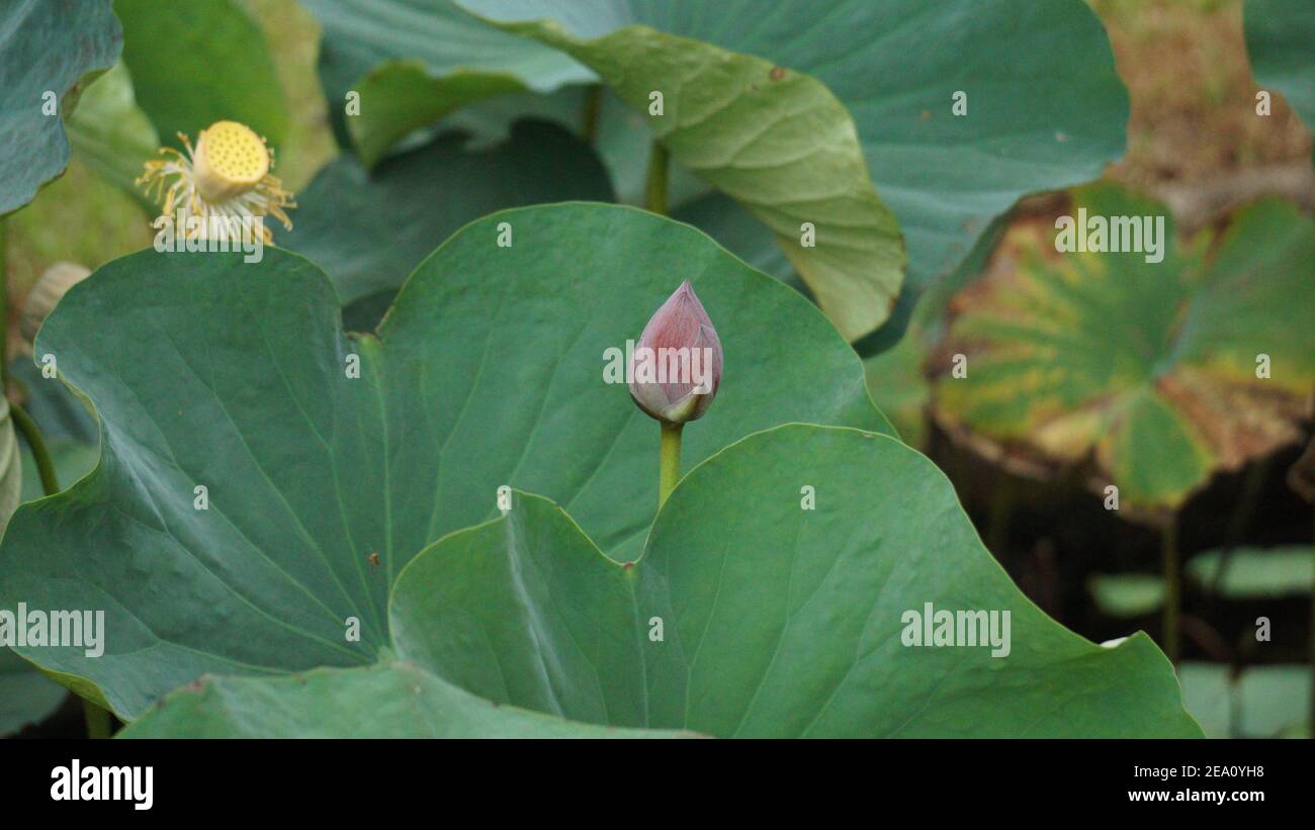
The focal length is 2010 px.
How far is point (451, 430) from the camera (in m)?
0.91
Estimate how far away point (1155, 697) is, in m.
0.79
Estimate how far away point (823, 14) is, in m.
1.12
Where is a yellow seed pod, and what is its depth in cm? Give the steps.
Position in the image: (229, 161)
Edge pixels: (205, 197), (250, 127)
Apparent size = √((250 - 205)² + (197 - 127)²) = 83 px
True size ≈ 3.9 cm
Depth = focal length · true size / apparent size = 2010 · 3.9 / 83 = 94.4 cm
